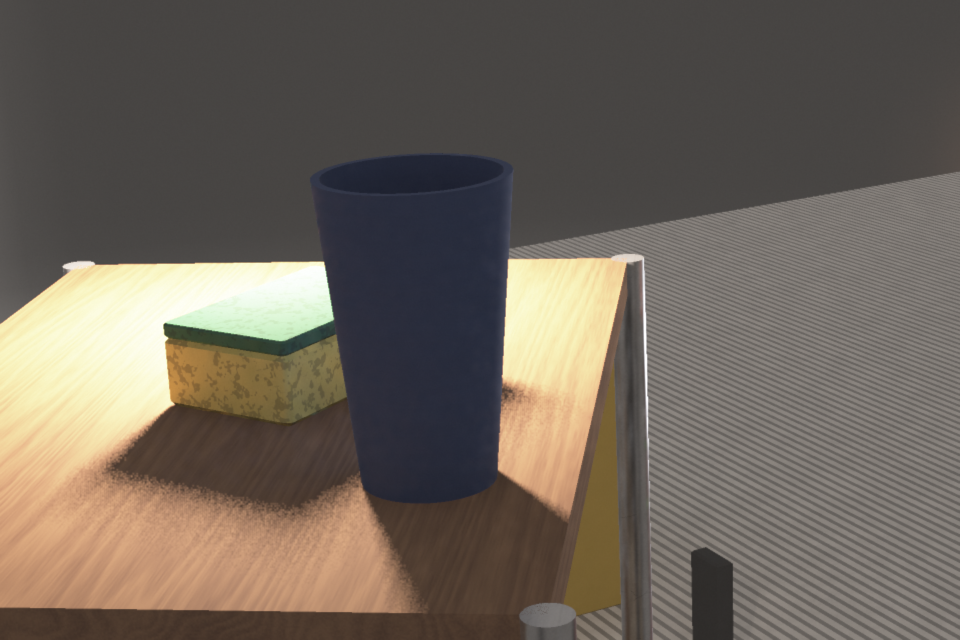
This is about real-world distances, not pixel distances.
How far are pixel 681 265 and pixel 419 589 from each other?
5329 mm

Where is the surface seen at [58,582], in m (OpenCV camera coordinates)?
(-0.129, 0.080, 0.566)

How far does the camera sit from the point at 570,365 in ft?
2.457

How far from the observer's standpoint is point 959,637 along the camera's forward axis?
3.281 metres

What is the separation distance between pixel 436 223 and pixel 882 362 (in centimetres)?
435.1

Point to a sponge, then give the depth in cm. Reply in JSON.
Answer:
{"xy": [259, 352], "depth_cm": 69.0}

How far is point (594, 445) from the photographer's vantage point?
27.49 inches

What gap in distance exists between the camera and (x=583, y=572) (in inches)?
134.52

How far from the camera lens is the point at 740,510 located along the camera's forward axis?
12.759 feet

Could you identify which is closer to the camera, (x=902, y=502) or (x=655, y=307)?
(x=902, y=502)

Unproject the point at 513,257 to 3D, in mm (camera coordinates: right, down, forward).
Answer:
(109, -204, 6030)

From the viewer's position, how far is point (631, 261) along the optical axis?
0.903 metres

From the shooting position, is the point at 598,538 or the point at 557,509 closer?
the point at 557,509

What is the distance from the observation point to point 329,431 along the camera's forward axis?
686 mm

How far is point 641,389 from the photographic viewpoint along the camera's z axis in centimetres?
92.2

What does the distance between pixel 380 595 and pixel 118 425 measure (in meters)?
0.197

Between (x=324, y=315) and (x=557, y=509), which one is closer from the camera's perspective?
(x=557, y=509)

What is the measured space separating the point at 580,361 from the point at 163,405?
0.168m
